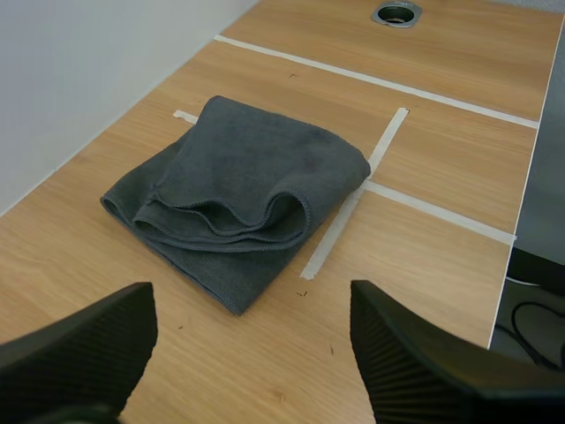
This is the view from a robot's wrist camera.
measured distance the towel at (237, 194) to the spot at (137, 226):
9 cm
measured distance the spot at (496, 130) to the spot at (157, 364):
41 cm
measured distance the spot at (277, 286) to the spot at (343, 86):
28 cm
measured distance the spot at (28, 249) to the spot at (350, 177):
31 cm
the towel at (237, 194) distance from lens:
32 cm
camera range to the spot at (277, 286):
29 cm
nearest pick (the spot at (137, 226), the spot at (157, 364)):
the spot at (157, 364)
